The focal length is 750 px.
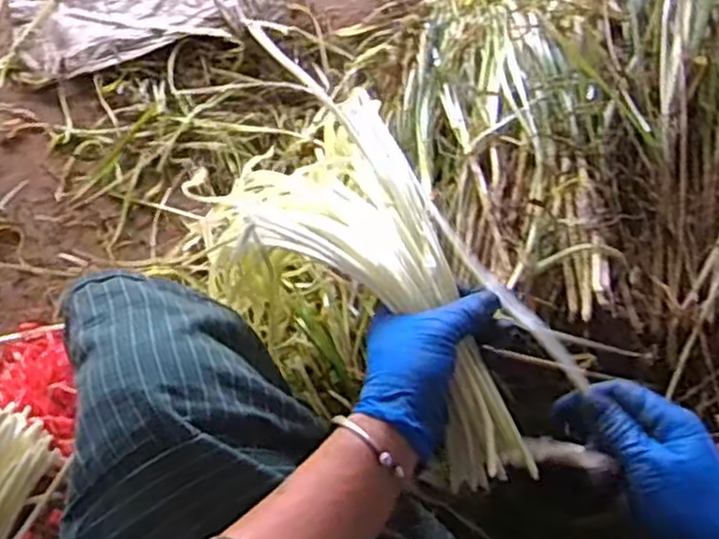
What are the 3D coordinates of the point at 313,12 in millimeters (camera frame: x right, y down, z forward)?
(-68, -376, 1088)

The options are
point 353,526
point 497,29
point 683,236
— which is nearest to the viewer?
point 353,526

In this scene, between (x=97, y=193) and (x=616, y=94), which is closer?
(x=616, y=94)

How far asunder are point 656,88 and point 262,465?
466 millimetres

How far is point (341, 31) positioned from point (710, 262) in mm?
662

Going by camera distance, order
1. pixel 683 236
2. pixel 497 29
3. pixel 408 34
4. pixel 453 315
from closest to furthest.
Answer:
pixel 453 315, pixel 683 236, pixel 497 29, pixel 408 34

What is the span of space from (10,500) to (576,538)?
20.54 inches

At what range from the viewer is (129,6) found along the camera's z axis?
3.527 ft

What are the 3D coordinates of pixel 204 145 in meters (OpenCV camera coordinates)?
(-0.207, -0.166, 0.988)

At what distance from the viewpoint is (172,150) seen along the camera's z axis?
0.983 m

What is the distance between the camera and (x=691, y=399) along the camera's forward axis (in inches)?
24.12

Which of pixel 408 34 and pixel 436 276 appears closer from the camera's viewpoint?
pixel 436 276

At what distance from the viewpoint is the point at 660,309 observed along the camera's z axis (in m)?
0.609

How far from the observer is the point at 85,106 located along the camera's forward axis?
100.8cm

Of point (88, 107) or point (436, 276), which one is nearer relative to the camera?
point (436, 276)

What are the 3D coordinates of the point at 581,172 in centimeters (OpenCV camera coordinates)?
(19.0, -8.4, 64.7)

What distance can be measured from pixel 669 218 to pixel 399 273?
0.277 metres

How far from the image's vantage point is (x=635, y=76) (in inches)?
26.42

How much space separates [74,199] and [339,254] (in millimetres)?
596

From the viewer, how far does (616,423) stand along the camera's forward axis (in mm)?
438

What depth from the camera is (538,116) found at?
0.681 meters

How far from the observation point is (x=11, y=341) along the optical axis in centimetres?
85.8

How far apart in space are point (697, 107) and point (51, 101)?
2.655ft
